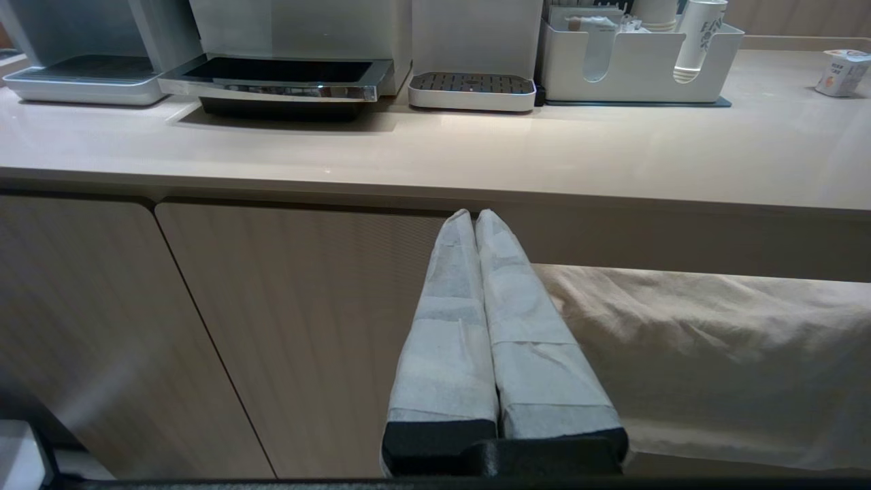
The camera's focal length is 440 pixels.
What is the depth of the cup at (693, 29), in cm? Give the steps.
True size ~ 5.2 cm
Opposite edges: (679, 23), (712, 38)
Size in pixels = sqrt((712 - 679)**2 + (38 - 23)**2) = 36 px
Depth = focal length * true size / size in pixels = 440 * 5.2 / 36 = 63.6 cm
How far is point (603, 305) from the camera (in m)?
0.78
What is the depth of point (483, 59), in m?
0.69
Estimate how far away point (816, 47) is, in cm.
95.8
